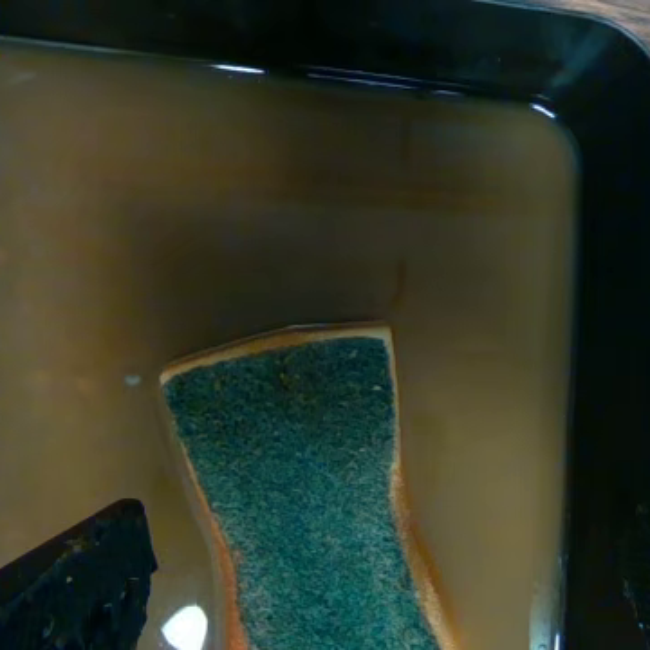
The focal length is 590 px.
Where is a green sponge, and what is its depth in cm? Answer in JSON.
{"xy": [304, 479], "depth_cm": 12.8}
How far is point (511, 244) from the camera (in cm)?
16.5
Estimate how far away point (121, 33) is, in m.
0.142
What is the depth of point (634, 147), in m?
0.144
